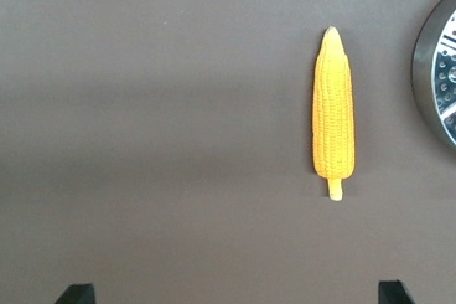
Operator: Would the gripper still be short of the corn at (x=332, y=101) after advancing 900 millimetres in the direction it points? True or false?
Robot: false
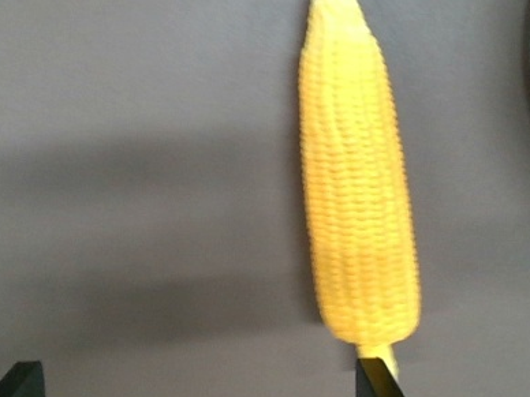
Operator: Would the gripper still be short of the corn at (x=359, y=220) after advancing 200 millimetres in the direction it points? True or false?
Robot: false
